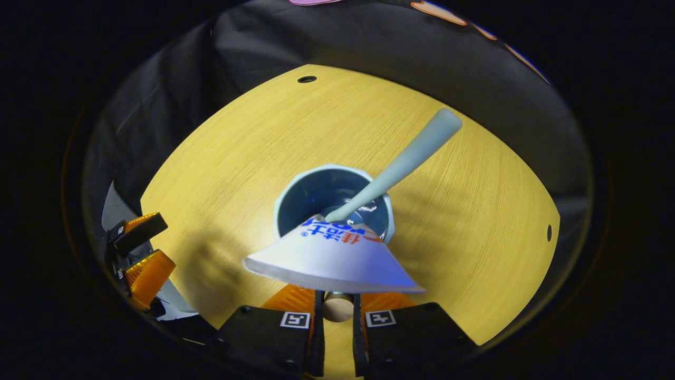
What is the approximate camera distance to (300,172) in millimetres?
246

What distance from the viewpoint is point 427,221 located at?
0.207 metres

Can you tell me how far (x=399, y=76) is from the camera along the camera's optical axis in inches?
12.94

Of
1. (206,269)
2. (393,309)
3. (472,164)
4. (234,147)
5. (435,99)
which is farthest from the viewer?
(435,99)

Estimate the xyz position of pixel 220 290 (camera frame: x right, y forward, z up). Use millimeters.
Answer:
(-183, 172, -168)

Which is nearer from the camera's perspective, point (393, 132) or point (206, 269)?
point (206, 269)

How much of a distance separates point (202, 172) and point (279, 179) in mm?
189

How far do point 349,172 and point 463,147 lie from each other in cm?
29.5

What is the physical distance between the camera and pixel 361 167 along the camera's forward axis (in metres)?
0.245

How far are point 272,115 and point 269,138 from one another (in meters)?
0.080

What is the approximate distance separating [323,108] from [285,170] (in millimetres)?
175

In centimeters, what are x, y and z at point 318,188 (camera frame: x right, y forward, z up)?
(-1.5, 13.5, 0.6)

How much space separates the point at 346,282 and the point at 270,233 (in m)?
0.178

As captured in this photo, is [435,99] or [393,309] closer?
[393,309]

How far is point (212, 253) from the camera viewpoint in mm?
198

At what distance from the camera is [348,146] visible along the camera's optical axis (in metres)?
0.262

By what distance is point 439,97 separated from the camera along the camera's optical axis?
31.5cm

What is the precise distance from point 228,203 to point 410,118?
0.378 metres

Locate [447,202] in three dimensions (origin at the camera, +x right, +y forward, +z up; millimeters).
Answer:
(163, 215, -13)

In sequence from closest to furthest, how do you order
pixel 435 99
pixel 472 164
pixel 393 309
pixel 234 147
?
pixel 393 309, pixel 472 164, pixel 234 147, pixel 435 99

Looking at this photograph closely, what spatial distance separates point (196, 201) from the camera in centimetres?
23.5

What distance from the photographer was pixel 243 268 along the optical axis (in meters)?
0.190

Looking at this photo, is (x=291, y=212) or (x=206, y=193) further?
(x=206, y=193)
